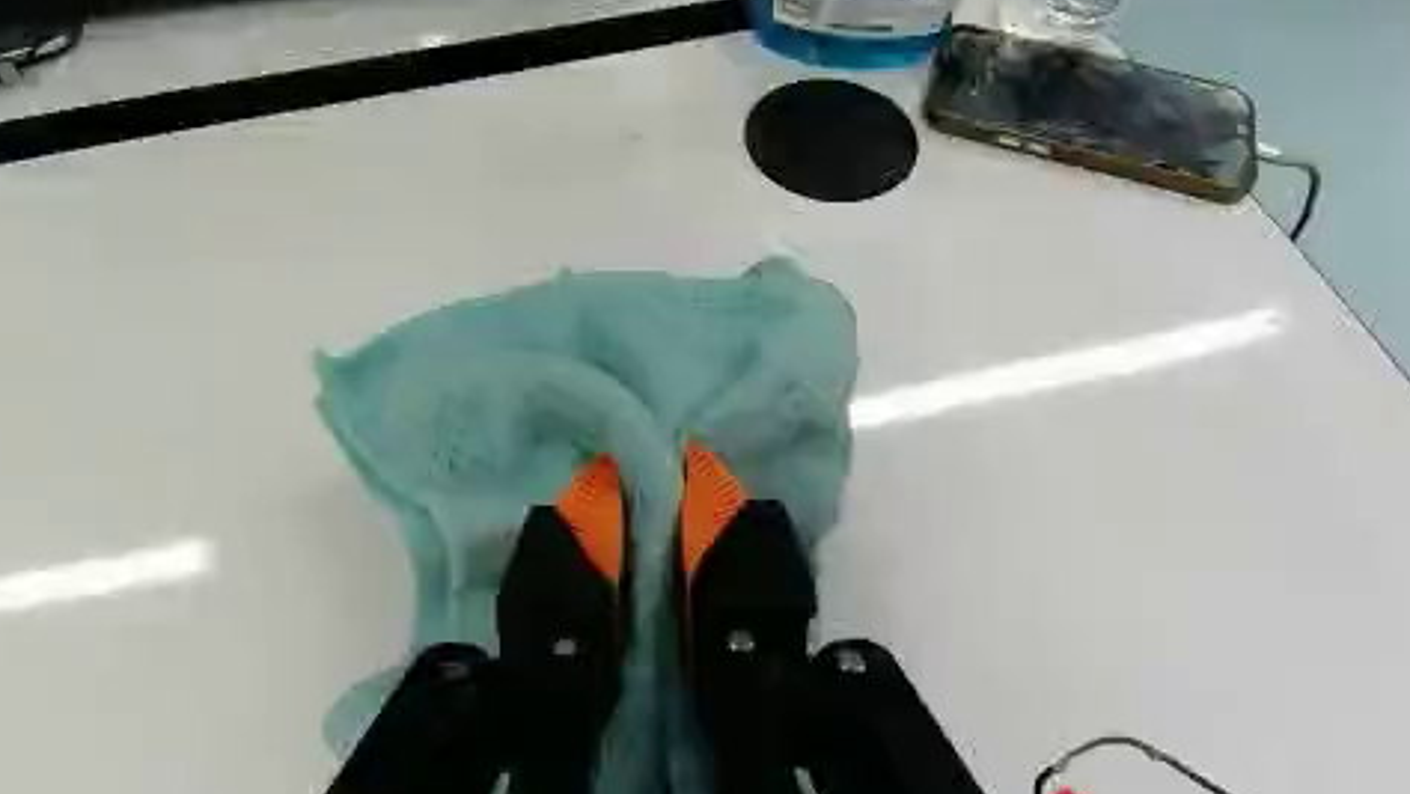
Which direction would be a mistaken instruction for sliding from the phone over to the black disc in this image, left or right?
right

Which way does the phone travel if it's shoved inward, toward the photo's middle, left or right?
left

